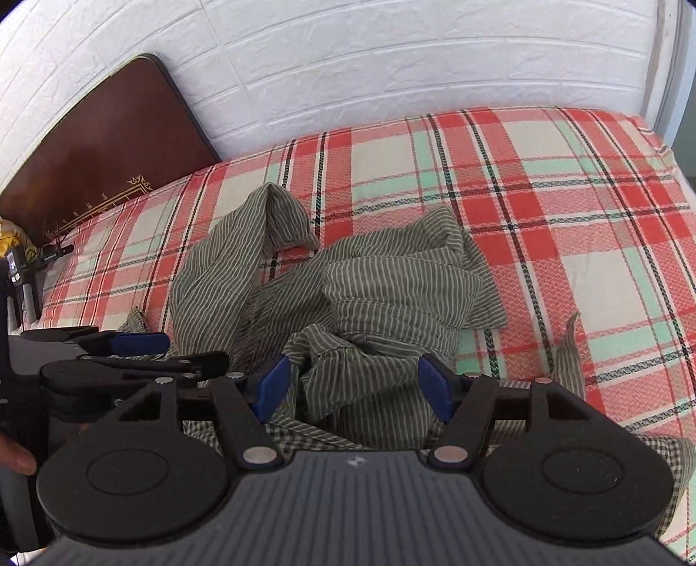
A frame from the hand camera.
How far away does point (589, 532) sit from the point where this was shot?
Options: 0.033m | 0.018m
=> 0.033m
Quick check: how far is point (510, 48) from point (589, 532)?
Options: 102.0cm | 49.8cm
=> 49.8cm
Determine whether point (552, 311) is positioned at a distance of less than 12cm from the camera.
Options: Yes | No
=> No
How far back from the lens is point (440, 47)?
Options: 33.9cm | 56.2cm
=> 33.9cm
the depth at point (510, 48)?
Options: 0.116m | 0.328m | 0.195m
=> 0.328m
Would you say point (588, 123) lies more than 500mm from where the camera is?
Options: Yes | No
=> No
